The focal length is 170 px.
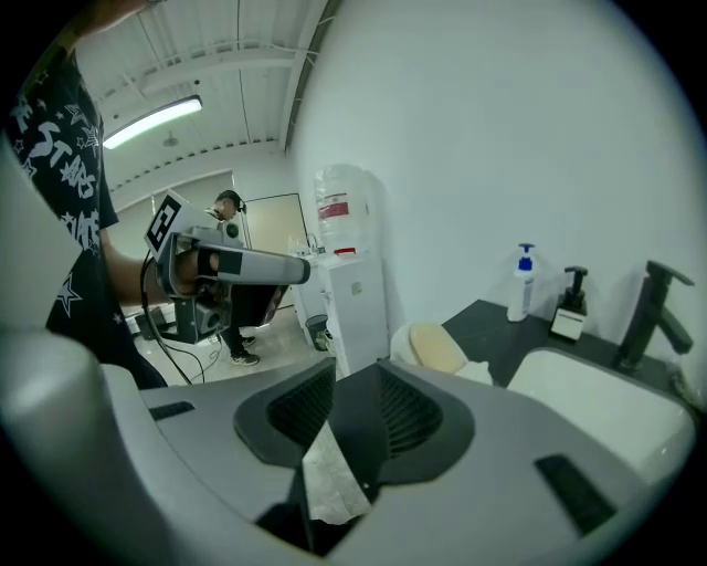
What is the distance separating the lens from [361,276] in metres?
0.800

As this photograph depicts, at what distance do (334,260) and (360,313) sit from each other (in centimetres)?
30.1

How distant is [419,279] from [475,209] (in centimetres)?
33.3

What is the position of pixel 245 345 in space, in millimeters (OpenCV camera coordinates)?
(-1244, 766, 1673)

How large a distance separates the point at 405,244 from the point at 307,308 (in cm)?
108.8

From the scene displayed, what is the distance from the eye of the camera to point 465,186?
36.8 centimetres

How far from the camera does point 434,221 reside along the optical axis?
0.501m

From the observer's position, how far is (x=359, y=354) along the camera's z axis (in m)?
0.904

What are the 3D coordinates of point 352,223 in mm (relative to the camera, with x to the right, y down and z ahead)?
(1, -267, 773)

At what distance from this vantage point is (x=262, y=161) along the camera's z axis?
2.361m

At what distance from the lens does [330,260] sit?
2.702ft

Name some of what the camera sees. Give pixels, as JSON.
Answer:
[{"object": "black faucet", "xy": [651, 305]}, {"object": "white paper scrap", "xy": [330, 474]}]

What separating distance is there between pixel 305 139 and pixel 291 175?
46.16 inches

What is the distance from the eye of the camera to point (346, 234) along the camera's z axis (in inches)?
30.93

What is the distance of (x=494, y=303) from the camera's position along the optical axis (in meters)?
0.368

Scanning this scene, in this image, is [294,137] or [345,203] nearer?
[345,203]

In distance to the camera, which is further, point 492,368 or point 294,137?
point 294,137

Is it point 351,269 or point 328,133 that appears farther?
point 328,133
